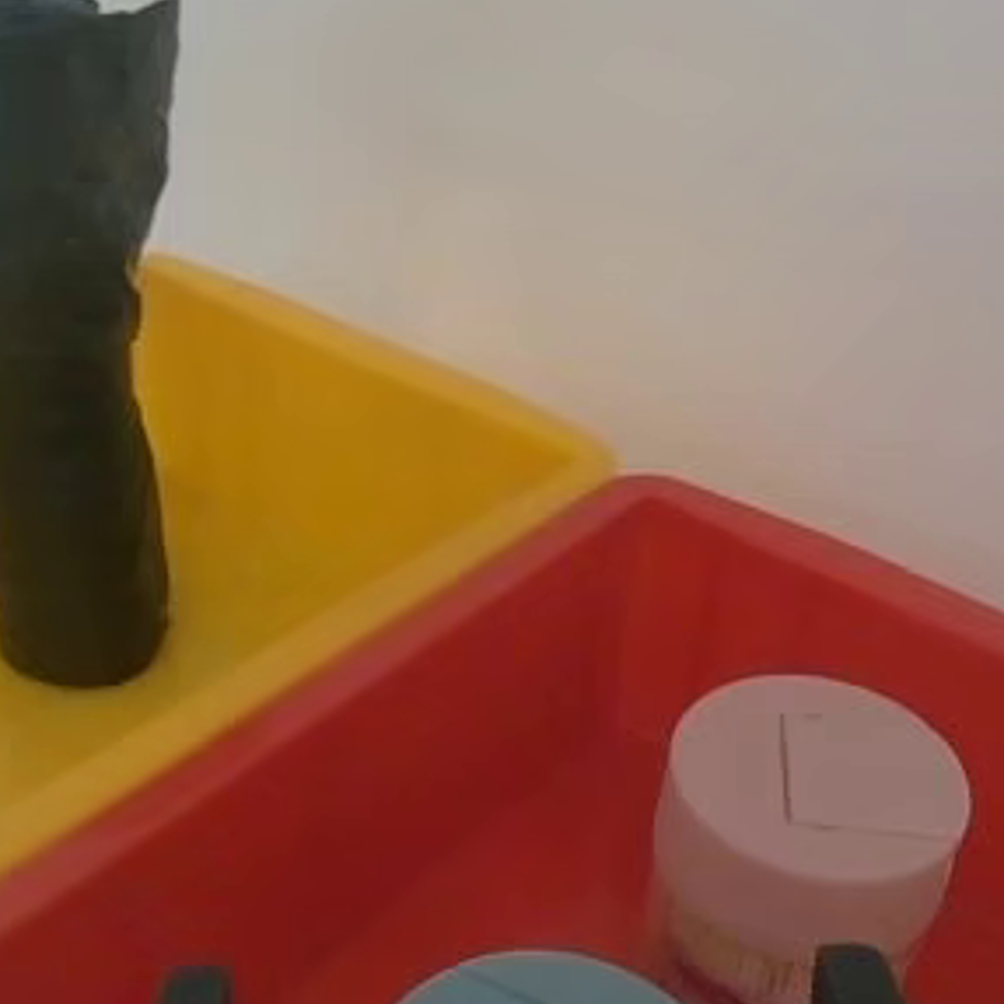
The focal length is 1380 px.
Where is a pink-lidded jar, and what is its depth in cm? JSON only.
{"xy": [813, 816], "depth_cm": 22.6}
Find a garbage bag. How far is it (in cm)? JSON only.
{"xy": [19, 92], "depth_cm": 24.3}
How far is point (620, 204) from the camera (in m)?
0.378
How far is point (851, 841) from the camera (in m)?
0.223
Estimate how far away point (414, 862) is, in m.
0.312
